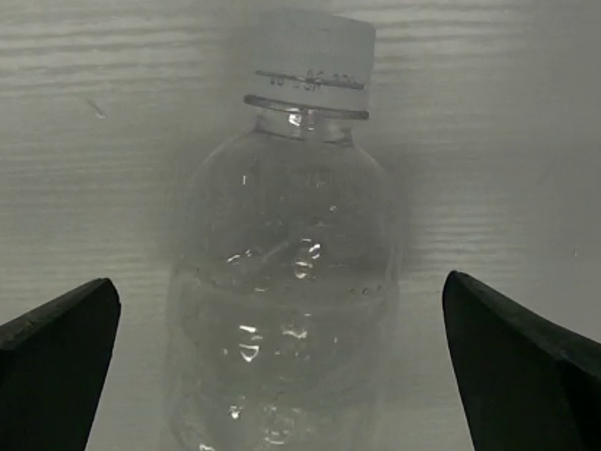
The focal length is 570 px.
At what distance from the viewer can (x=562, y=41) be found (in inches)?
7.01

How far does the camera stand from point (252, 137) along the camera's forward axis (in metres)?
0.159

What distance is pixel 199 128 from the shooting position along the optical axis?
0.184 meters

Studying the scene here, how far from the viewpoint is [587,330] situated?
0.205 m

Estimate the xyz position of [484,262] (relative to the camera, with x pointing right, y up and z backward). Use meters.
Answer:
(0.064, -0.013, -0.197)

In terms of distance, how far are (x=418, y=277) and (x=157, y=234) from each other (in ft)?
0.297

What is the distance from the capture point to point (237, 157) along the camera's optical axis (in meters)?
0.162

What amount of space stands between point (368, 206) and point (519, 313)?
69 millimetres

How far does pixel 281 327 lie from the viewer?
170 millimetres

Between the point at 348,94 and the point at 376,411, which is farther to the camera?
the point at 376,411

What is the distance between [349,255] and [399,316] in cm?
4.3

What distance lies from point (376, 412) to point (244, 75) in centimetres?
12.9

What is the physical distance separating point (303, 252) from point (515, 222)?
0.257 feet

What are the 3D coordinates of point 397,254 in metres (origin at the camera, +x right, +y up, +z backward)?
(0.033, -0.010, -0.194)

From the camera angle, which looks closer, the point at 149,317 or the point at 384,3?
the point at 384,3

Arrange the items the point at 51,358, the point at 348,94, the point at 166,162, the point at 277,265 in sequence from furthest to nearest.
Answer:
the point at 166,162 → the point at 277,265 → the point at 348,94 → the point at 51,358

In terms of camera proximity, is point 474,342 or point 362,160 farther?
point 362,160

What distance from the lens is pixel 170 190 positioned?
190 millimetres

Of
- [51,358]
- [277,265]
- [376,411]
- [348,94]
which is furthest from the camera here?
[376,411]

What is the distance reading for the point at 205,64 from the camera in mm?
179

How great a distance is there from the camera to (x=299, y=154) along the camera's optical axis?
6.19 inches

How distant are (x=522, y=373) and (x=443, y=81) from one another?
11.0cm

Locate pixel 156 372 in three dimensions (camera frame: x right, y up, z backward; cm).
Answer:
(-5.2, -5.3, -20.8)
